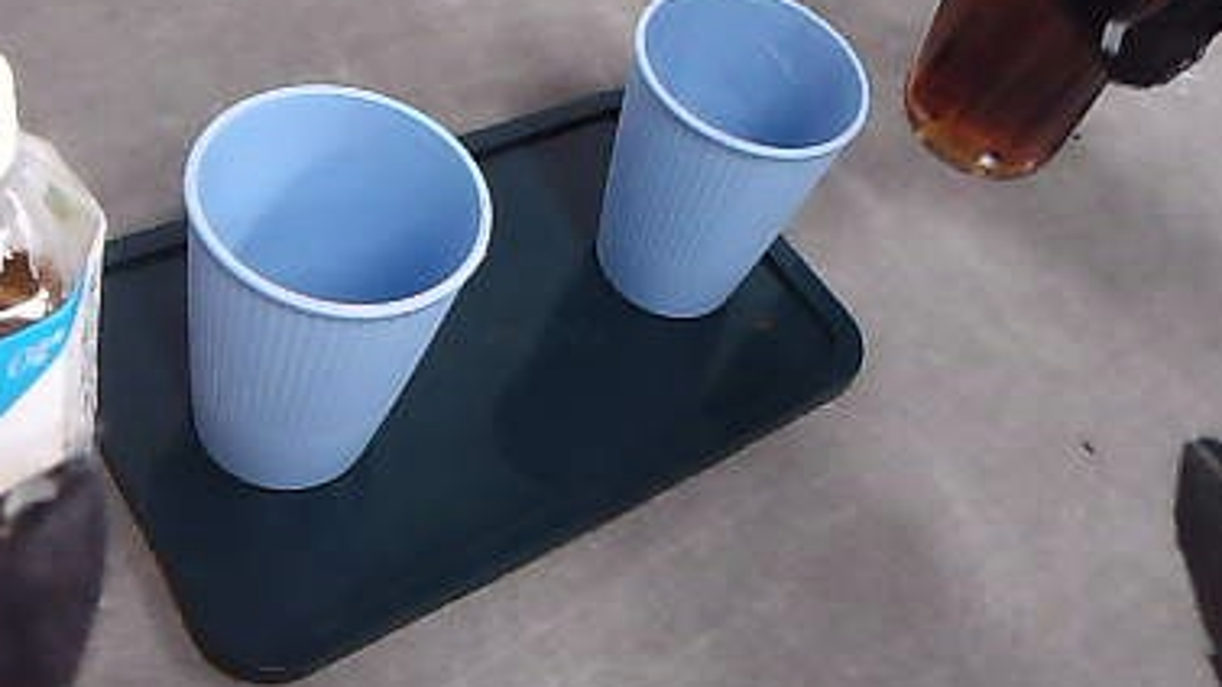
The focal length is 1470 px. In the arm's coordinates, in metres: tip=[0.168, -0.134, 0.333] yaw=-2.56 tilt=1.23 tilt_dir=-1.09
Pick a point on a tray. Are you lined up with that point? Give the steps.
Tray: at (529, 477)
Where the gripper would land if it went straight down: below the image
Error right in the image ~ 0.038 m
Error up in the image ~ 0.223 m
Image right, in the arm's axes = (cos(yaw), sin(yaw)) = (cos(-2.56), sin(-2.56)) = (-0.836, -0.549)
Image up, in the arm's axes = (-sin(yaw), cos(yaw)) = (0.549, -0.836)
Move = error right * image right + error up * image up = 0.038 * (-0.836, -0.549) + 0.223 * (0.549, -0.836) = (0.091, -0.207) m
Target = tip + move = (0.168, -0.134) + (0.091, -0.207) = (0.259, -0.341) m
Distance to move = sqrt(0.091**2 + (-0.207)**2) = 0.226 m
Lined up (within 0.02 m)? 0.226 >= 0.02, so no
